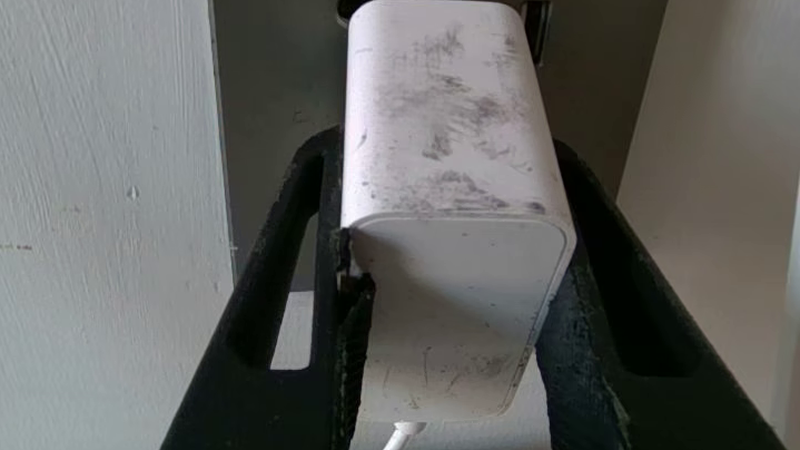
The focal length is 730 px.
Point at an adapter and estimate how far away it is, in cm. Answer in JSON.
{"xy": [446, 191], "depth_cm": 9.3}
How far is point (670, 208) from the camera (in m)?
0.182
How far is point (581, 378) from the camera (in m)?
0.085
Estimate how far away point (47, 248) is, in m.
0.167
